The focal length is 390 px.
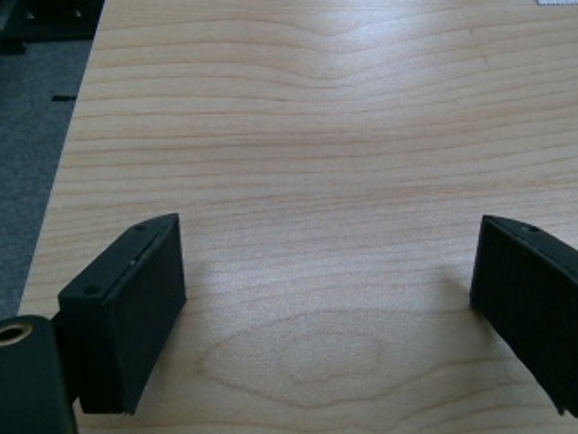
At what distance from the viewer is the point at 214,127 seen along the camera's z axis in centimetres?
12.5

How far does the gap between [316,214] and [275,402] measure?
4.9 cm

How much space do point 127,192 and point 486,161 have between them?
0.108 meters

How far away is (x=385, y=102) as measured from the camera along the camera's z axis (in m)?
0.132

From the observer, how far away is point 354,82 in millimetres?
136

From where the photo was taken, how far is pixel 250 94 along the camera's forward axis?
0.132 metres

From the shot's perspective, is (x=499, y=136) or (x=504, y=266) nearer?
(x=504, y=266)

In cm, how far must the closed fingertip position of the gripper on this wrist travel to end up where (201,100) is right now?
6.4

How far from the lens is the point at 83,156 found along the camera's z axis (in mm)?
118

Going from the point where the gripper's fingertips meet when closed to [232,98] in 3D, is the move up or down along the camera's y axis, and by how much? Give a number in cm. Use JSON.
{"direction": "up", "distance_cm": 4.6}

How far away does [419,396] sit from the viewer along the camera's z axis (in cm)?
8.7

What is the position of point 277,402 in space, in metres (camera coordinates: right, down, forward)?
(-0.003, 0.041, 0.086)

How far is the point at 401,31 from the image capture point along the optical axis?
0.490ft

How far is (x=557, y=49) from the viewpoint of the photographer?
5.75 inches

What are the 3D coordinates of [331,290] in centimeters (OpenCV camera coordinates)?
(1.1, 1.9, 9.9)

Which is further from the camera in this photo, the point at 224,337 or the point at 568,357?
the point at 224,337

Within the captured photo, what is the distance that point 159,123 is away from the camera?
126 millimetres

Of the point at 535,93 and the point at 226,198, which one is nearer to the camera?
the point at 226,198

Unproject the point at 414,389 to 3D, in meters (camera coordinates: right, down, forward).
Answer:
(0.028, 0.039, 0.088)

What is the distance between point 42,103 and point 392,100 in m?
1.026

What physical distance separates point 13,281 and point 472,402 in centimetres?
83.5

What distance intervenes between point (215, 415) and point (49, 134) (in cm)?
97.5

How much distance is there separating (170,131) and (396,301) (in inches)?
3.34

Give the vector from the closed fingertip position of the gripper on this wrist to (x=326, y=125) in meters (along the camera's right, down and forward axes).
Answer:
(0.000, -0.036, 0.014)

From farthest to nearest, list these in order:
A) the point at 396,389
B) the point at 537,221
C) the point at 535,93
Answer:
1. the point at 535,93
2. the point at 537,221
3. the point at 396,389

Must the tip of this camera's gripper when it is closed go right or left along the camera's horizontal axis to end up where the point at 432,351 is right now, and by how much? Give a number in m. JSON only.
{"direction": "right", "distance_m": 0.022}

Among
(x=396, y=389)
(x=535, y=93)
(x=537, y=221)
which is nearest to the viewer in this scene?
(x=396, y=389)
